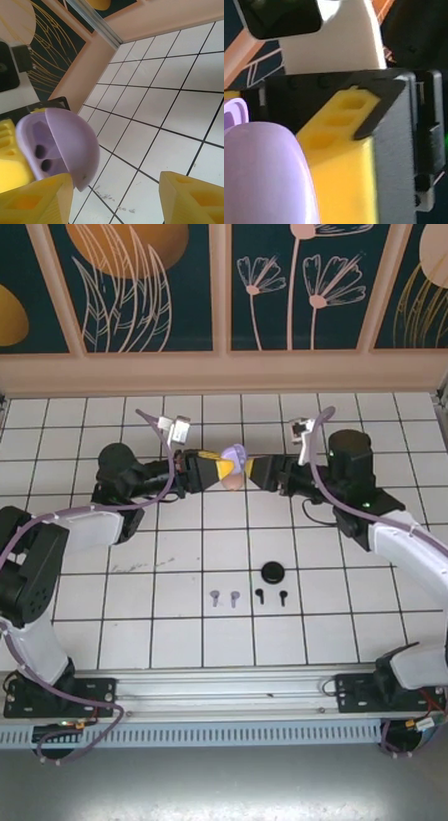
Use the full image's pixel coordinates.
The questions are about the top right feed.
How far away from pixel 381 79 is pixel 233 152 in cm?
9.4

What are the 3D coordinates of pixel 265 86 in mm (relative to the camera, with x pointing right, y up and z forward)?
(-34, 13, 198)

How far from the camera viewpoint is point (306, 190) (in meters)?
0.076

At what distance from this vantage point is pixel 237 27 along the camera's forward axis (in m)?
0.660

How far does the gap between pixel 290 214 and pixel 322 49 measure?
0.439ft

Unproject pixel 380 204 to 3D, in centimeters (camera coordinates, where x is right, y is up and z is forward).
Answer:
(1.3, -2.7, 12.7)

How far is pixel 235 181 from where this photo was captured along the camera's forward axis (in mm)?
72

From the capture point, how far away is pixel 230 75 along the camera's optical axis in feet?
2.237

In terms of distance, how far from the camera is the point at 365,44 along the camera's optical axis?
0.632 ft

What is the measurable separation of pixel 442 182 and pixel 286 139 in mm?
754

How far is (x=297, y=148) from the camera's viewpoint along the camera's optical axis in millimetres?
83

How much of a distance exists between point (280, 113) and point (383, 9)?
531mm

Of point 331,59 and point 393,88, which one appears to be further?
point 331,59

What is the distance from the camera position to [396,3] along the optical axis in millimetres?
261

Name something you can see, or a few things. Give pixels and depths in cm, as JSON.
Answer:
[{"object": "lilac charging case", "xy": [264, 219], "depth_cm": 6.9}]

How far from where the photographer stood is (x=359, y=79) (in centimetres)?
16.6

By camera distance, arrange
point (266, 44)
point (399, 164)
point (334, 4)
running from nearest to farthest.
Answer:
point (399, 164), point (334, 4), point (266, 44)

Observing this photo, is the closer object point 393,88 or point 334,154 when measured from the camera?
point 334,154
